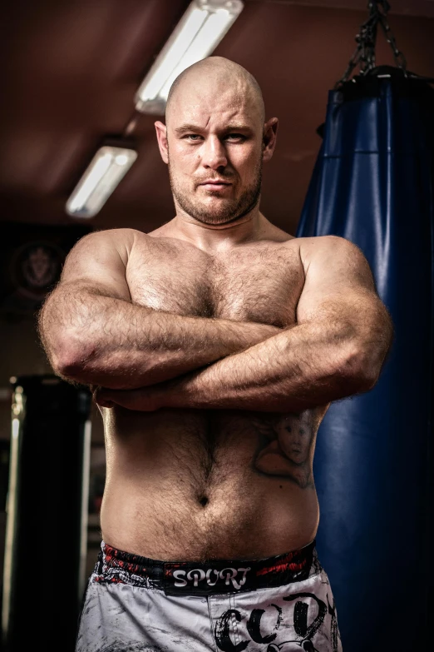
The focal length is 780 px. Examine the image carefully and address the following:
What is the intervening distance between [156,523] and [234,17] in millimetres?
2164

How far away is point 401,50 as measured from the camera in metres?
3.56

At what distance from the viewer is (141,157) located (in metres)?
5.04

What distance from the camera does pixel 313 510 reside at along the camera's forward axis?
1.62 metres

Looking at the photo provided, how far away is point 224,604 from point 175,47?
251cm

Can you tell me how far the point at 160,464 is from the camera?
5.04 feet

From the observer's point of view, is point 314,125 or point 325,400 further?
point 314,125

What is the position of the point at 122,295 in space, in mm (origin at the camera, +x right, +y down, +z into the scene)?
(-192, -63, 1594)

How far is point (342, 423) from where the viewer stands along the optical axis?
227cm

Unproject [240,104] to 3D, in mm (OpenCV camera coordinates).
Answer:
(52, -486, 1719)

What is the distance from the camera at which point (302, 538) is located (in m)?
1.57

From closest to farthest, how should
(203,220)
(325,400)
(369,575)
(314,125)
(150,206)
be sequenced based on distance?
(325,400), (203,220), (369,575), (314,125), (150,206)

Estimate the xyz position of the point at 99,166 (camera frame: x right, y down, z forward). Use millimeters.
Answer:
(-752, -1015, 4996)

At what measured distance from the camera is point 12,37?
3.50 m

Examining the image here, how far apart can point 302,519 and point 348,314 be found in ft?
1.39

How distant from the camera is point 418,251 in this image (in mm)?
2312

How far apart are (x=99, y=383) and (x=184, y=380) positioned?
0.16 metres

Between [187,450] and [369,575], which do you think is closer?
[187,450]

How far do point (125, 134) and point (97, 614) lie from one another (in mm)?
3569

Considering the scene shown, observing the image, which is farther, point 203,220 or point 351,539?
point 351,539

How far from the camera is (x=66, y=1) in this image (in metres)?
3.23

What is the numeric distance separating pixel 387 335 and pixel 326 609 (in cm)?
57

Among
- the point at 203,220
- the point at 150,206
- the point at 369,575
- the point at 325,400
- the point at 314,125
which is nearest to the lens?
the point at 325,400
